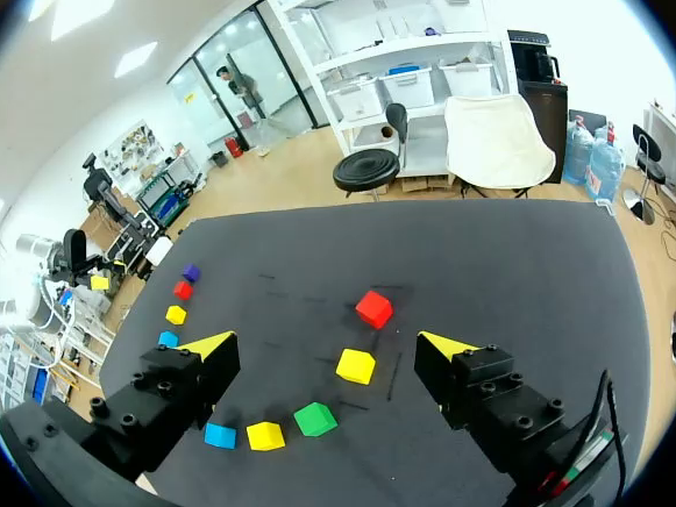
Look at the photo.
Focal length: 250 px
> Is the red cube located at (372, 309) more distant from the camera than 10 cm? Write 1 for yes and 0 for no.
1
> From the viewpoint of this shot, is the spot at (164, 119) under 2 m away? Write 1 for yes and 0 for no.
0
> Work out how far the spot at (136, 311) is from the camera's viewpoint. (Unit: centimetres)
The depth is 55.1 cm.
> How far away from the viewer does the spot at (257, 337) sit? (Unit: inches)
I'd say 13.6 in.
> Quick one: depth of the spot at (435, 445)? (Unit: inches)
Approximately 6.8 in.
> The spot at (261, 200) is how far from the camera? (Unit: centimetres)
Approximately 247.1 cm.
